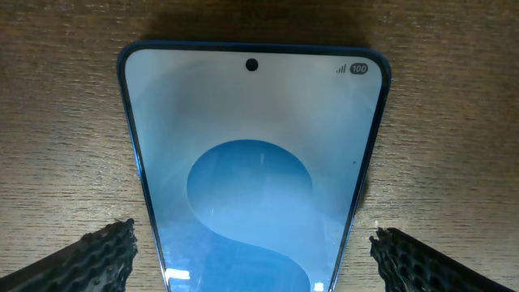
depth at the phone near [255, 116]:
0.080 metres
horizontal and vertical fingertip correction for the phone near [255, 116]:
left by 0.001 metres / up by 0.045 metres
